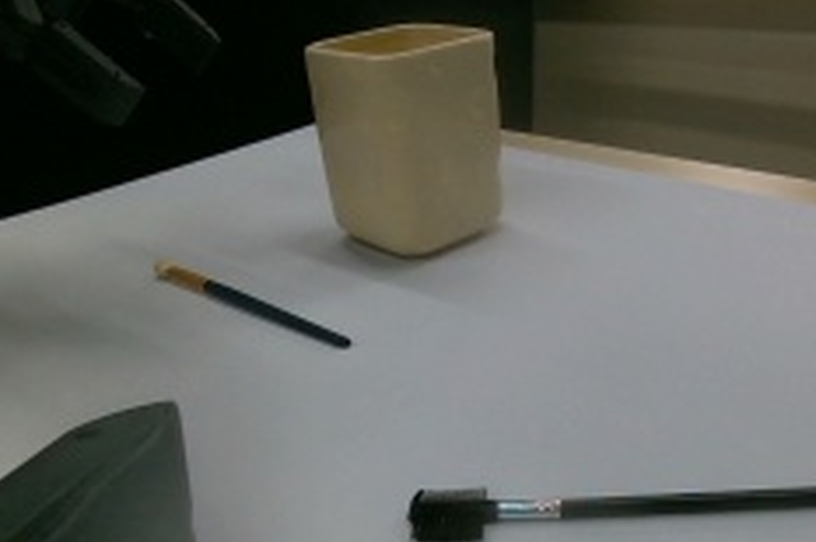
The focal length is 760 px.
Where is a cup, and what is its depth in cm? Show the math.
Location: (404, 103)
Opposite edges: (324, 147), (499, 131)
Size in pixels = √((499 − 324)² + (147 − 131)²) = 176 px
True size ≈ 9.6 cm
Distance = focal length × true size ÷ size in pixels = 760 × 9.6 ÷ 176 = 41.5 cm
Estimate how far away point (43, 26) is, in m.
0.303
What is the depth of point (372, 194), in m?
0.411
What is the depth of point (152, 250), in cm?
47.4
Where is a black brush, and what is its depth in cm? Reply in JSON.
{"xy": [450, 512], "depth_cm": 24.5}
